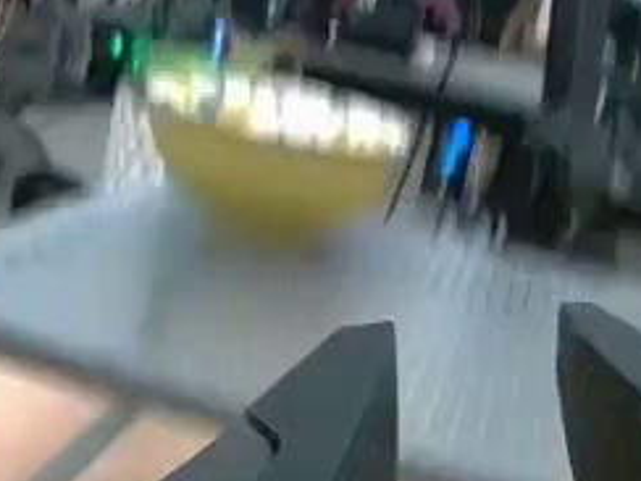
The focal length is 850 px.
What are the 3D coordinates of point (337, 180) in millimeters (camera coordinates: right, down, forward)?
(8, -25, 348)

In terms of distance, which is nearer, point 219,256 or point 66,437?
point 219,256

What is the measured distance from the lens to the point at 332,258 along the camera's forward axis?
1.180ft

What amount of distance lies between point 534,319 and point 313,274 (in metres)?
0.09

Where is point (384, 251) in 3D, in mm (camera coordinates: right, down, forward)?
(30, 4, 385)

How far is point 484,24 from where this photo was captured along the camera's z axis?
1383 millimetres

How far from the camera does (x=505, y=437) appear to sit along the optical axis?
242mm

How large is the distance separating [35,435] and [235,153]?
0.667 feet

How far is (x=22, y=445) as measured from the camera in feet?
1.44

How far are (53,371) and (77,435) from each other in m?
0.22

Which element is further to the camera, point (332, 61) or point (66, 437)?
point (332, 61)

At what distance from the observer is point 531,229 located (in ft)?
2.42

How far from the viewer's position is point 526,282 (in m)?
0.37

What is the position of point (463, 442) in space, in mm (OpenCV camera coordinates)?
(40, 55, 236)

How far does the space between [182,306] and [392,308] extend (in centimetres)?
7.8

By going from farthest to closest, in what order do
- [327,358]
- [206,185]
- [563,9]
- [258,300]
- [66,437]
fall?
[563,9] > [66,437] > [206,185] > [258,300] > [327,358]

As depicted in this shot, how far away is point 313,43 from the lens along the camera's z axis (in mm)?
1189

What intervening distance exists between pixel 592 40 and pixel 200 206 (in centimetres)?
46.4

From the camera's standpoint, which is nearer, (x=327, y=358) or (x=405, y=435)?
(x=327, y=358)

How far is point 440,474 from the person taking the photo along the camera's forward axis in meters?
0.23

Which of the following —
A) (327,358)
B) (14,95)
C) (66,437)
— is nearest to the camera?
(327,358)

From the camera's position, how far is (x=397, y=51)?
1.20 m

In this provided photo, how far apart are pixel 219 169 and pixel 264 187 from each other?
19 mm
